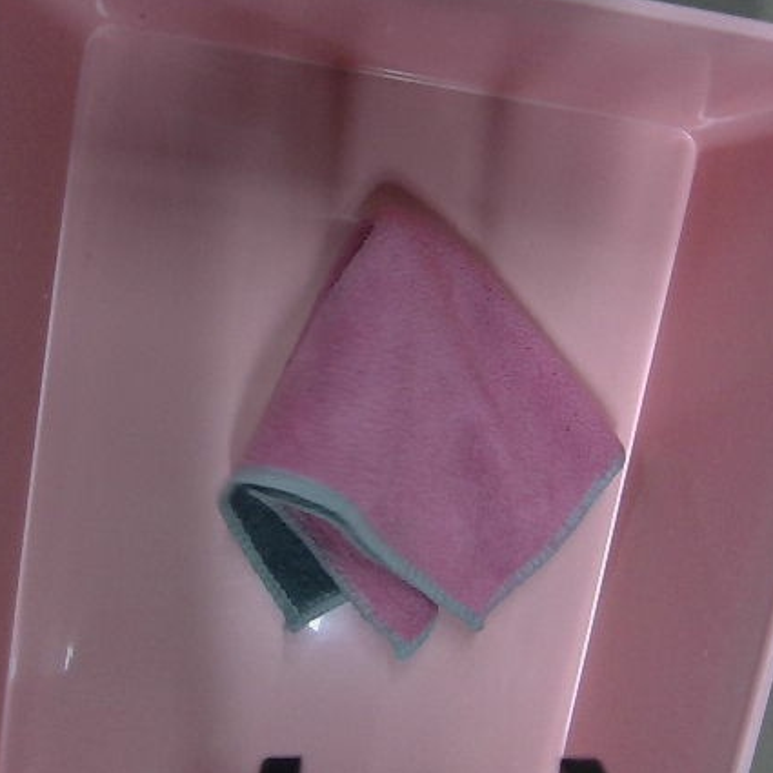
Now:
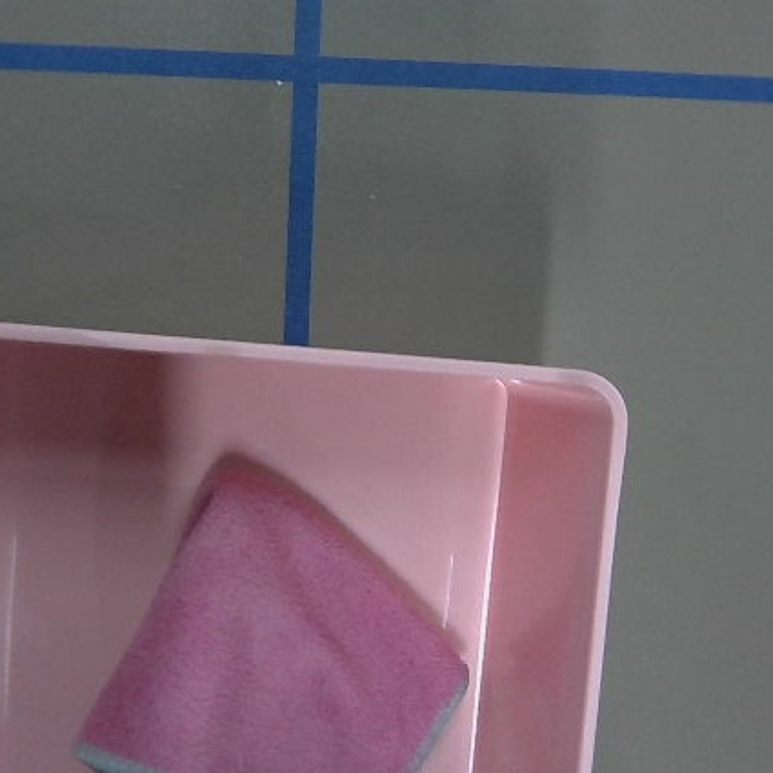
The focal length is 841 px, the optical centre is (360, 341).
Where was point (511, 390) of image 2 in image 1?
[705, 142]
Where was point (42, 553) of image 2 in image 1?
[173, 282]
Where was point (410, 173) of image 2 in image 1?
out of view
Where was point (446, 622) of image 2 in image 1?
[601, 398]
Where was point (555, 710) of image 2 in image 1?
[769, 450]
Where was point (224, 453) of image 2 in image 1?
[382, 184]
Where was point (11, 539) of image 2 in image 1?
[141, 262]
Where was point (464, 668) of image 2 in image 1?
[620, 442]
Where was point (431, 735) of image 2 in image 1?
[580, 508]
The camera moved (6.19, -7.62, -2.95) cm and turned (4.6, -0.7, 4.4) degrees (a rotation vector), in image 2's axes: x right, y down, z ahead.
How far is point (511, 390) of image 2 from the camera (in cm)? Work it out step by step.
Match in image 1: (705, 142)
Lens distortion: small
Corrected for the turn = (705, 142) rotated by (-4.6, 0.7, -4.4) degrees = (698, 185)
Disparity in y = 185 - 390 = -205 px
Pixels from centre = 185 - 341 = -156 px
Depth = (focal length * move down - pixels from centre * move ahead) / disparity = (841 * (-7.62) - (-156) * (-2.95)) / (-205) = (-6408.42 - 460.2) / (-205) = -6868.62 / (-205) = 33.5 cm
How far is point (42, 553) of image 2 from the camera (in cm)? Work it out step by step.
Match in image 1: (173, 282)
Lens distortion: small
Corrected for the turn = (173, 282) rotated by (-4.6, 0.7, -4.4) degrees = (183, 364)
Disparity in y = 364 - 553 = -189 px
Pixels from centre = 364 - 341 = 23 px
Depth = (focal length * move down - pixels from centre * move ahead) / disparity = (841 * (-7.62) - 23 * (-2.95)) / (-189) = (-6408.42 - (-67.85)) / (-189) = -6340.57 / (-189) = 33.5 cm
